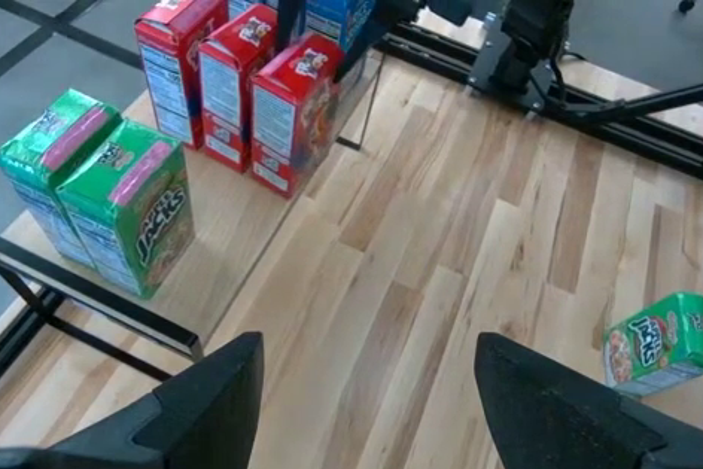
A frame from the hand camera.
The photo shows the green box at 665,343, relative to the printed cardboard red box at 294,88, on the right.
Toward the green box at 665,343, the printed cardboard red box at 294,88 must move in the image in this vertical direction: down.
